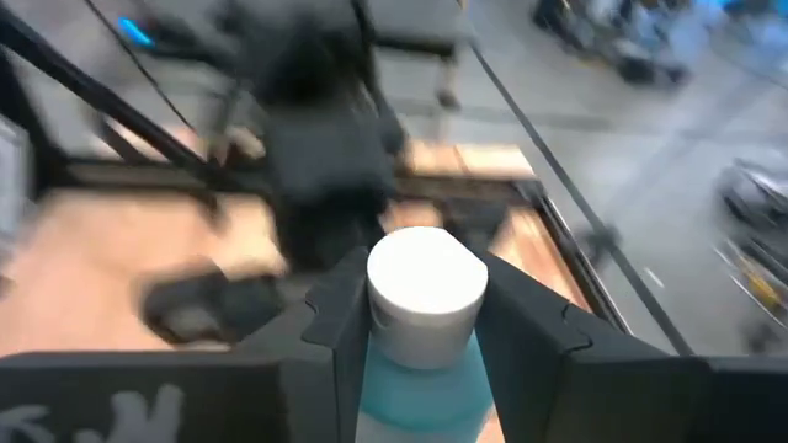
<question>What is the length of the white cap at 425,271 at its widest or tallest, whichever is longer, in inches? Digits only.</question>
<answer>1.3</answer>
